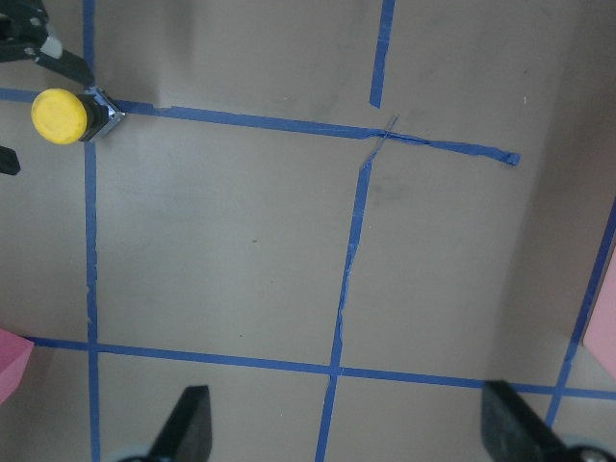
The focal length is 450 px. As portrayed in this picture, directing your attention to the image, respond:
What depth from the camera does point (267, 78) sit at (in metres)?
0.378

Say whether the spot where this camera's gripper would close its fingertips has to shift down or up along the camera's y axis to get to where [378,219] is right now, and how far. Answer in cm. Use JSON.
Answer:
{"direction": "up", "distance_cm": 6.9}

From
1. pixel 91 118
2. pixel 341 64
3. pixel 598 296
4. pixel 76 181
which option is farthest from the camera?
pixel 598 296

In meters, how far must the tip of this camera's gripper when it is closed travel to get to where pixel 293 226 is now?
0.264

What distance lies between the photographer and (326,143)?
39.4 cm

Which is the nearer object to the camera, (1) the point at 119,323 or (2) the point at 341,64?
(2) the point at 341,64

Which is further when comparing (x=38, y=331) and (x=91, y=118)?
(x=38, y=331)

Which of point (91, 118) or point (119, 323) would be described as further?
point (119, 323)

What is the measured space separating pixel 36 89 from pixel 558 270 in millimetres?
502

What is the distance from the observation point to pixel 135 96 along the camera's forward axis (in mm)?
382

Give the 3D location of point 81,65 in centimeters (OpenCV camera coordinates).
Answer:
(-15.1, -11.1, 29.6)

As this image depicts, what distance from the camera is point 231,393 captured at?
1.531 feet

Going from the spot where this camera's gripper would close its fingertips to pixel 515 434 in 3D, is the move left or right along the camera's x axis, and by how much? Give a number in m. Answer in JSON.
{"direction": "right", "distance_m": 0.044}

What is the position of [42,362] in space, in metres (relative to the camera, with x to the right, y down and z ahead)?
(-0.272, 0.133, 0.455)

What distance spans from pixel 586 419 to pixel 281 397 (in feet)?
1.081

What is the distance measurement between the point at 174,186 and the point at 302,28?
17.5cm

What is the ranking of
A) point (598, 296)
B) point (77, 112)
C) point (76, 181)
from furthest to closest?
point (598, 296) → point (76, 181) → point (77, 112)

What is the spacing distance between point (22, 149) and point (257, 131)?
0.687 ft

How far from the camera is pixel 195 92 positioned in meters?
0.381

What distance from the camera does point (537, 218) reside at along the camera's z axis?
41.5 centimetres

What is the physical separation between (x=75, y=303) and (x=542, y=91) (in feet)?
1.550

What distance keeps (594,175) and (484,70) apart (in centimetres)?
14.2

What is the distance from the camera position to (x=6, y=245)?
420 mm

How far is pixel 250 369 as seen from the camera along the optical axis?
0.459 m

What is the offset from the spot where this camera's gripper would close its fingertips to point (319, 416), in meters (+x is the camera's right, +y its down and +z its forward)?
(-0.002, 0.138, 0.315)

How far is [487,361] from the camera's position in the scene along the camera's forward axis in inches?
18.01

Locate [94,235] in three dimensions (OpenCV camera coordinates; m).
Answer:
(-0.200, 0.003, 0.417)
